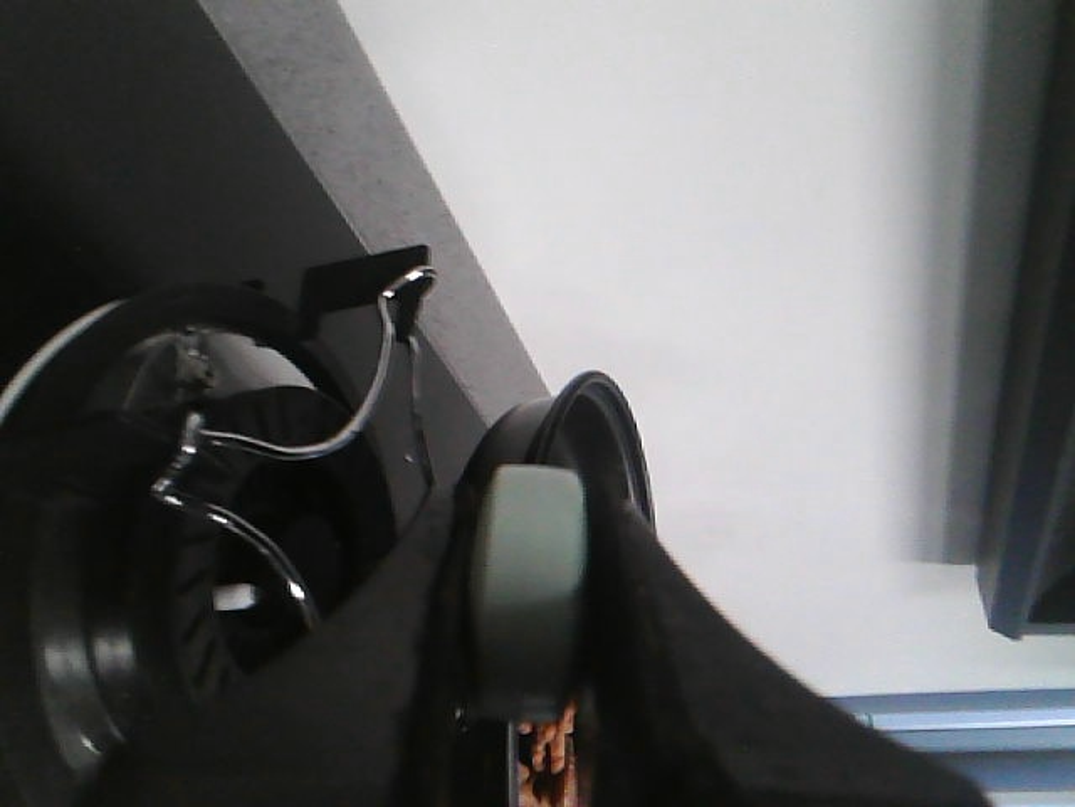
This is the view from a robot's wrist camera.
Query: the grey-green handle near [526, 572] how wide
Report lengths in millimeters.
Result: 14 millimeters
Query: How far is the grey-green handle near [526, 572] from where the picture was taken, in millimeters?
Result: 103 millimeters
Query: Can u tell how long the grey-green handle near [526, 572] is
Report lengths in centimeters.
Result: 3.3 centimeters
